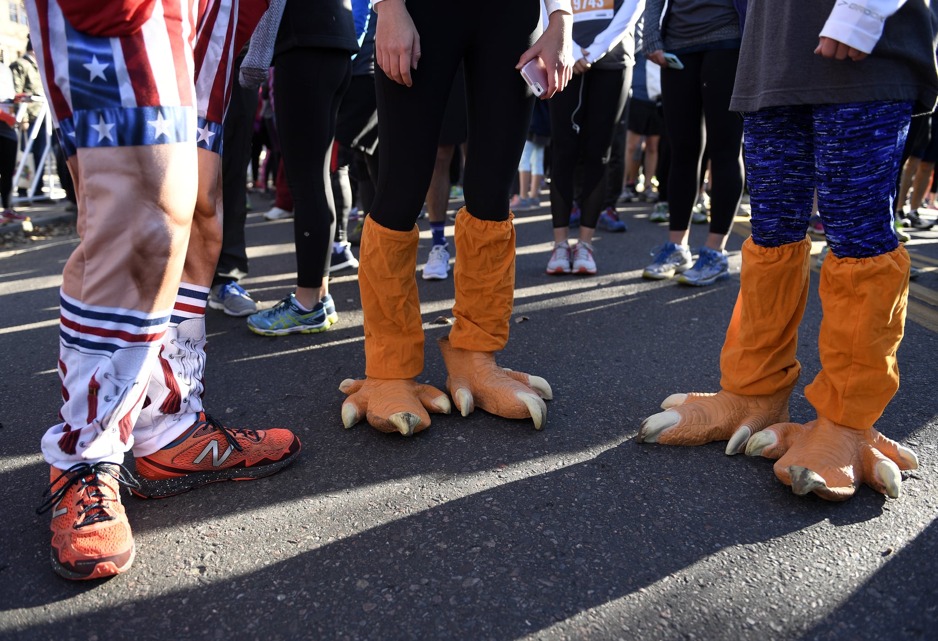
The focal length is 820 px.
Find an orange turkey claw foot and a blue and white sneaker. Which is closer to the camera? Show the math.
Orange turkey claw foot: at (832, 457), depth ≈ 135.1 cm
Blue and white sneaker: at (294, 317), depth ≈ 221.1 cm
Comparison: 135.1 < 221.1
Answer: orange turkey claw foot
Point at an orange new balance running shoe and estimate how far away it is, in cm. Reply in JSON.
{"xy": [214, 457], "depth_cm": 138.8}
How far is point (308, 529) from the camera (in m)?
1.28
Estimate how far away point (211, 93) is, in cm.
129.5
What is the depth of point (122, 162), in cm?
113.1
